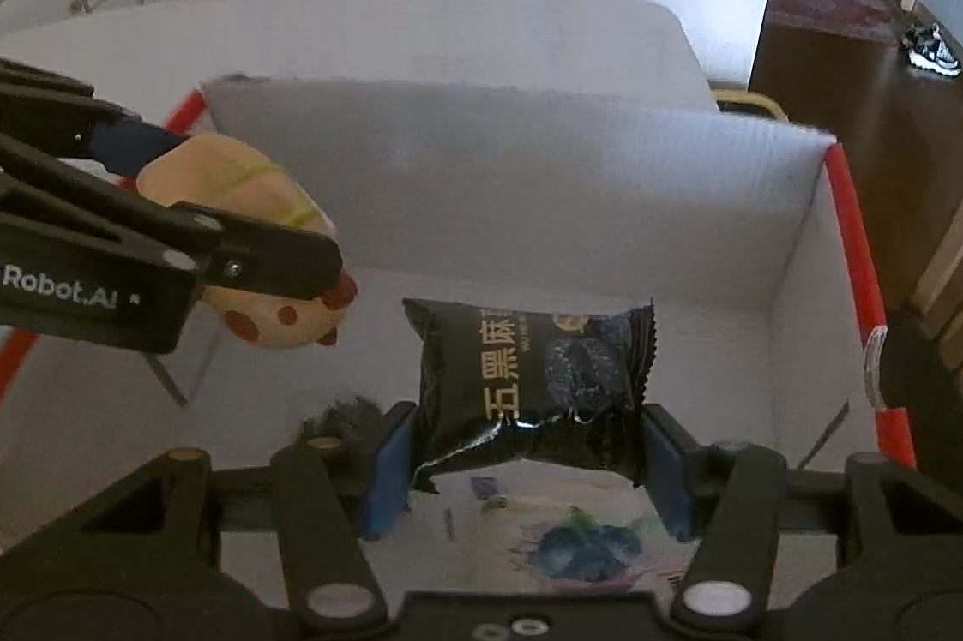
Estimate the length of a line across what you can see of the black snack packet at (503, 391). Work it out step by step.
Actual span ≈ 4.8 cm
Opposite edges: (420, 394), (644, 386)
Span in pixels = sqrt((644 - 420)^2 + (394 - 386)^2) = 224 px
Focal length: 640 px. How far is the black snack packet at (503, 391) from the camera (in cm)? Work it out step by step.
Depth = focal length * actual span / span in pixels = 640 * 4.8 / 224 = 13.7 cm
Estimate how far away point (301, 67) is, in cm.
47.3
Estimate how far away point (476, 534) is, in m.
0.19
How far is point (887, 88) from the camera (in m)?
1.94
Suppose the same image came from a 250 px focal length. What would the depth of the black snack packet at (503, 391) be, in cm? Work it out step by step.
Depth = focal length * actual span / span in pixels = 250 * 4.8 / 224 = 5.4 cm
